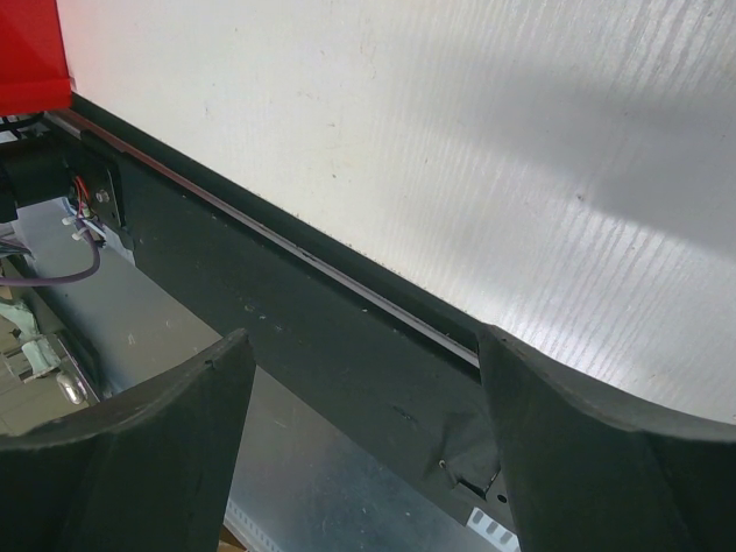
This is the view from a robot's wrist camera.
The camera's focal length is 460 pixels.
(1) Which one's nearer, the spot at (384,73) or the spot at (107,240)?
Solution: spot at (384,73)
(2) Work out how far the spot at (32,360) is from the camera's viewpoint. [centimeters]
Solution: 80.9
(3) What is the distance between the camera and the spot at (417,220) in centimeters?
Solution: 24.1
(4) Of the spot at (217,184) and the spot at (571,37), is the latter farther from the camera? Reply YES or NO.
Solution: NO
(5) What distance is the spot at (474,175) from the camera at in centimeters?
Solution: 21.1
